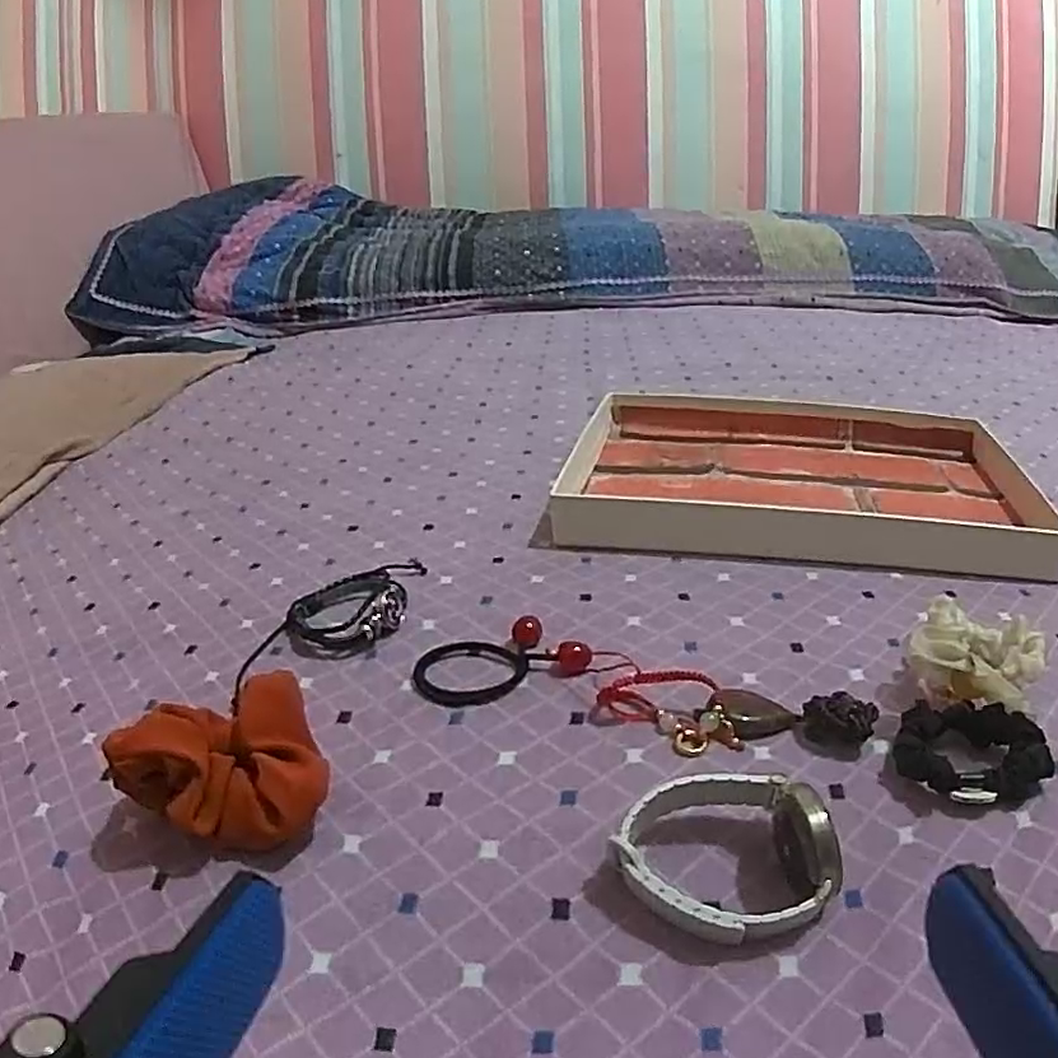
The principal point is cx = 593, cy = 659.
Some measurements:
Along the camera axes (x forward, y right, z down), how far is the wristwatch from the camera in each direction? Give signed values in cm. 25.4, 6.8, 6.0
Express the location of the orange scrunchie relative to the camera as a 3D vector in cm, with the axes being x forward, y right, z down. 27.0, -13.1, 5.2
